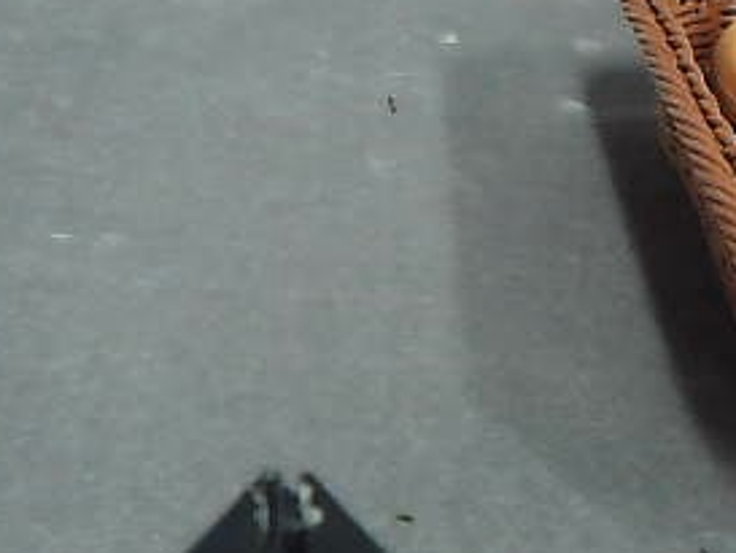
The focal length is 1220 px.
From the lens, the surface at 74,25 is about 55.3 cm away.
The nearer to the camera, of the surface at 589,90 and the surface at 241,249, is the surface at 241,249.
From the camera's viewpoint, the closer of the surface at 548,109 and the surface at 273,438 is the surface at 273,438.
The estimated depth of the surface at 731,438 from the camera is 34.5 cm.
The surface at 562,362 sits 36.6 cm from the camera.
